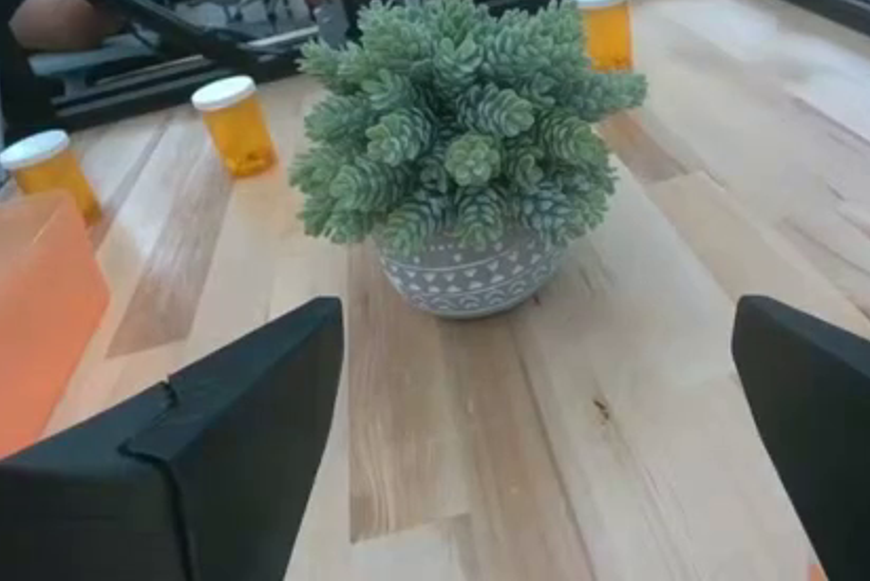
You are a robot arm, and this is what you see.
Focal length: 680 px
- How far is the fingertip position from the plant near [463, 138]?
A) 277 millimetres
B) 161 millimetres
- B)
